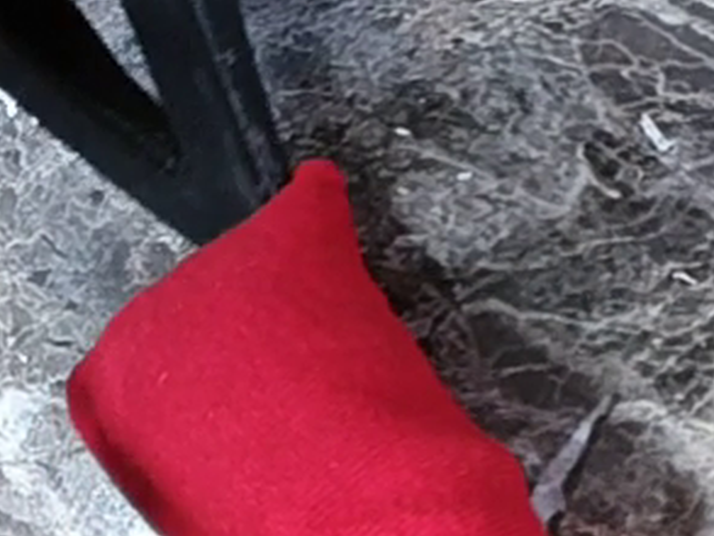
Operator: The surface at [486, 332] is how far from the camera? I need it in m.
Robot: approx. 0.104 meters
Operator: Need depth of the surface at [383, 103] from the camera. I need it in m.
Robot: approx. 0.119 meters
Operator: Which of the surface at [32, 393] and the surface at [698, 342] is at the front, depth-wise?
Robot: the surface at [698, 342]
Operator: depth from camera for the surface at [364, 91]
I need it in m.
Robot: approx. 0.120 meters
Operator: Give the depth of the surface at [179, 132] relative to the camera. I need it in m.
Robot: approx. 0.097 meters
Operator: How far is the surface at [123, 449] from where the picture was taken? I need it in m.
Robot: approx. 0.090 meters
